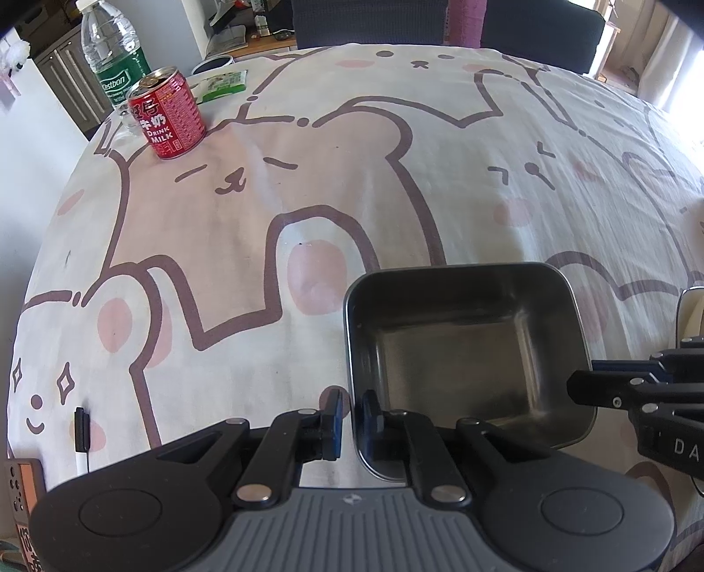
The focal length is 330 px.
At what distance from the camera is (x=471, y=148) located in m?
0.269

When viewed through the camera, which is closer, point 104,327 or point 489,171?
point 104,327

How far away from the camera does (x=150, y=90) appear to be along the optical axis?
20.9cm

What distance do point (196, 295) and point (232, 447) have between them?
17.9cm

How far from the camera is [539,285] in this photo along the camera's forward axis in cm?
17.4

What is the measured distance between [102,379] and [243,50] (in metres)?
2.012

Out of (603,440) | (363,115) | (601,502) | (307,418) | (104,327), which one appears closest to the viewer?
(601,502)

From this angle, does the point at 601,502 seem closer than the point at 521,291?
Yes

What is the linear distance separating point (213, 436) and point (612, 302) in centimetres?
29.2

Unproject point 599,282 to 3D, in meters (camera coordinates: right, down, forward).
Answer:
(0.209, -0.033, 0.218)

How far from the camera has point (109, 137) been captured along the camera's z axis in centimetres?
32.4

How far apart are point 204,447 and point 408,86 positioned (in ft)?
1.321

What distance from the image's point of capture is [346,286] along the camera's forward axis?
8.81 inches

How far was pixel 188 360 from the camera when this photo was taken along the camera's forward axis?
0.211 metres

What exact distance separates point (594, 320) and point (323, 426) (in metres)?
0.229

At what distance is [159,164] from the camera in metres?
0.285

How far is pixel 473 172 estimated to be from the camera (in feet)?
0.847

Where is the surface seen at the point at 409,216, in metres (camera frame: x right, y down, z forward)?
(0.045, -0.081, 0.243)

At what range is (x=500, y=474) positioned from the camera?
0.202 ft

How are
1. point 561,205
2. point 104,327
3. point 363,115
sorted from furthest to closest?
1. point 363,115
2. point 561,205
3. point 104,327

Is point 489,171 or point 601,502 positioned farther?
point 489,171

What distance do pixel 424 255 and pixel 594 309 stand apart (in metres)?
0.148

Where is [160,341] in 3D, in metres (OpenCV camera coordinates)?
(-0.142, 0.015, 0.217)
